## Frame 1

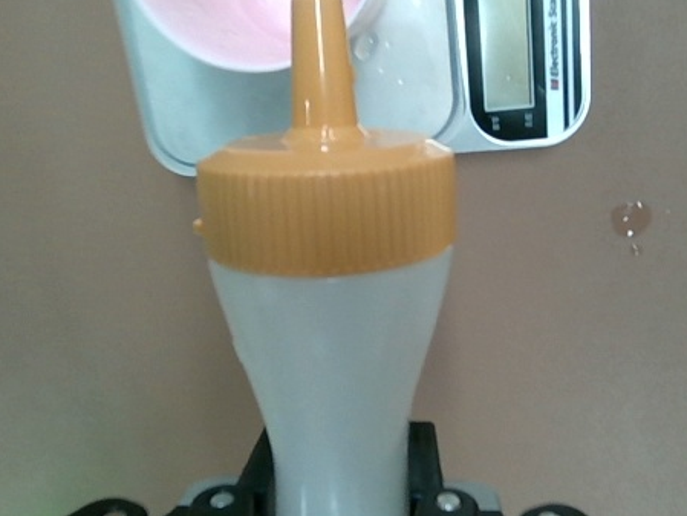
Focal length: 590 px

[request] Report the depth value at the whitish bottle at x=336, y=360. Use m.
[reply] 0.113 metres or so.
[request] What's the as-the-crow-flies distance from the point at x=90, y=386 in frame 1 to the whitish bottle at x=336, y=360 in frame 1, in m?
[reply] 0.319 metres
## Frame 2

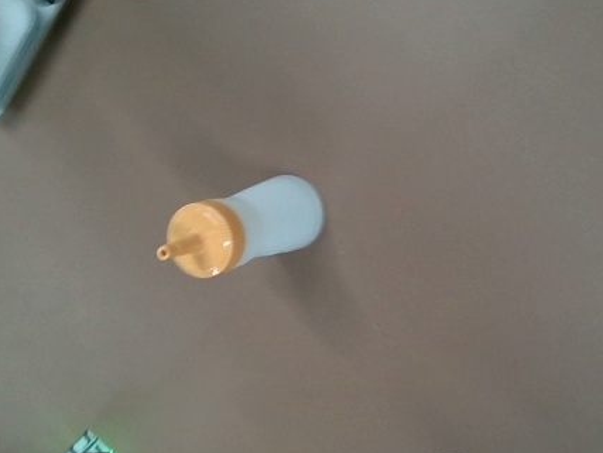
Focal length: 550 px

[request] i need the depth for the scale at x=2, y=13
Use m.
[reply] That's 0.573 metres.
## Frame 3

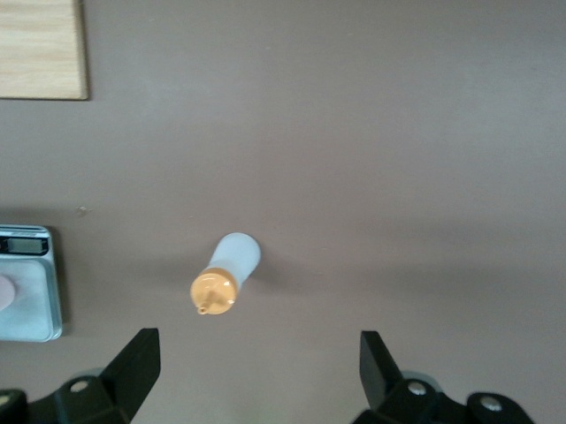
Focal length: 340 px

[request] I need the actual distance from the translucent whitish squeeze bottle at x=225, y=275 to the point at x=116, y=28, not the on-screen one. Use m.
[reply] The distance is about 0.401 metres.
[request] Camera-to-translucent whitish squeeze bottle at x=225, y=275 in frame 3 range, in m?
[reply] 0.404 metres or so.
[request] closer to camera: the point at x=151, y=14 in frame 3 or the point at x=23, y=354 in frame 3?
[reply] The point at x=151, y=14 in frame 3 is nearer the lens.
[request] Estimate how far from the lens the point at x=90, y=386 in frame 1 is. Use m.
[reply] Somewhere near 0.385 metres.
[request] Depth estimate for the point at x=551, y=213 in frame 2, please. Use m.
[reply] It's roughly 0.434 metres from the lens.
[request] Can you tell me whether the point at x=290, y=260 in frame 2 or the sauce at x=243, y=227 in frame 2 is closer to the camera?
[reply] Looks like the sauce at x=243, y=227 in frame 2.
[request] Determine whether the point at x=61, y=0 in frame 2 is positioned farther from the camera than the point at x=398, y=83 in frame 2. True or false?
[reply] True
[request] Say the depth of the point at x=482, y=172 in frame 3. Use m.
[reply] About 0.506 metres from the camera.
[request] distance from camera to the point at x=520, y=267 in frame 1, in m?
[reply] About 0.296 metres from the camera.
